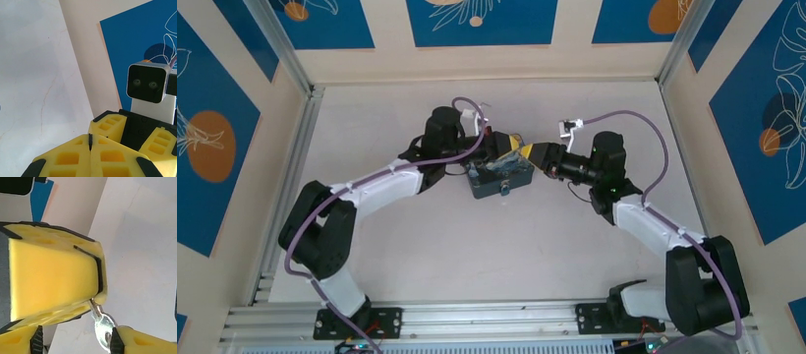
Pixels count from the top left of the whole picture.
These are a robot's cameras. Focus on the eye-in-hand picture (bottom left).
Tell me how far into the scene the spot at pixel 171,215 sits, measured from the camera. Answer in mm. ~430 mm
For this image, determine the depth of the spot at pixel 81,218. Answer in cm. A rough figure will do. ~81 cm
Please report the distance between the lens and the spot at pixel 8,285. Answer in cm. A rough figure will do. ~11 cm
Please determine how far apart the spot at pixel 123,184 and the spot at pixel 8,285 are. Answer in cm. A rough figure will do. ~58 cm
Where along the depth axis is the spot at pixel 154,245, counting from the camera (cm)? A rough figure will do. ~45 cm
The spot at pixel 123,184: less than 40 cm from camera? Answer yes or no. No
